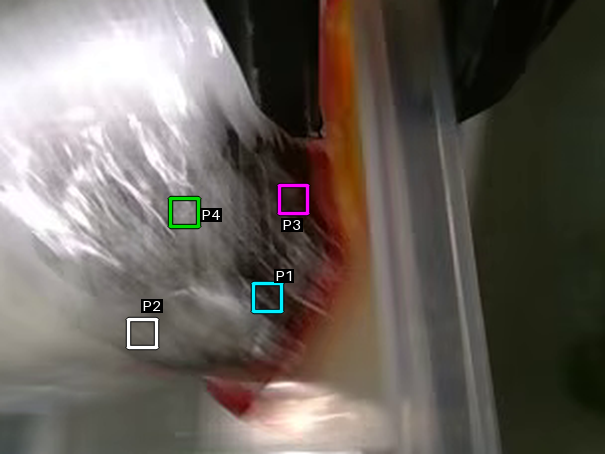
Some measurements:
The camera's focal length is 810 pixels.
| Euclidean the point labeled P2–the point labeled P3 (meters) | 0.03 |
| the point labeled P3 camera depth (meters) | 0.10 |
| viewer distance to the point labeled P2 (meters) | 0.12 |
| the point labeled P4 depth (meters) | 0.11 |
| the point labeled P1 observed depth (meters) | 0.11 |
